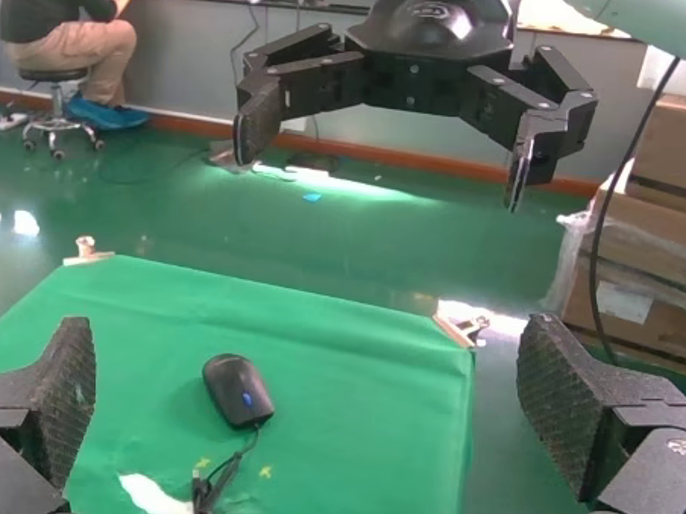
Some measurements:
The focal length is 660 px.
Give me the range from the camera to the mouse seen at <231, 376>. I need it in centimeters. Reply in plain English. From where the picture was taken, the mouse seen at <231, 376> is about 72.3 cm away.
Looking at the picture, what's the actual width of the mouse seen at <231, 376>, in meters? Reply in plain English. To grasp the mouse seen at <231, 376>, the gripper must open about 0.057 m.
